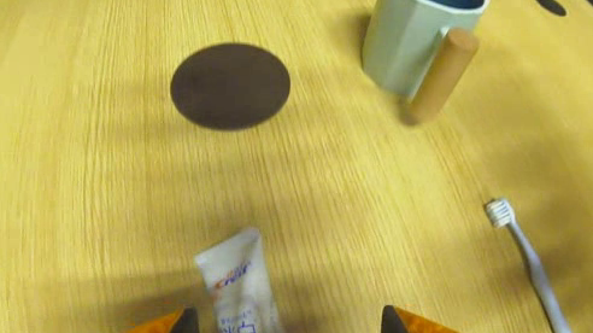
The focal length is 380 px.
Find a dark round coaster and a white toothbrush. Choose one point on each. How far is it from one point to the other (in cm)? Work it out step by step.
Dark round coaster: pixel (233, 74), depth ≈ 25.8 cm
White toothbrush: pixel (500, 212), depth ≈ 21.1 cm
Offset in the image plane ≈ 19.9 cm
Depth offset = 25.8 − 21.1 = 4.7 cm
Total distance = √(offset in the image plane² + depth offset²) = √(19.9² + 4.7²) = 20.4 cm
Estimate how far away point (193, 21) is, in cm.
29.0
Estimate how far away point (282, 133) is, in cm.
23.7
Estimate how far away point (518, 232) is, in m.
0.21
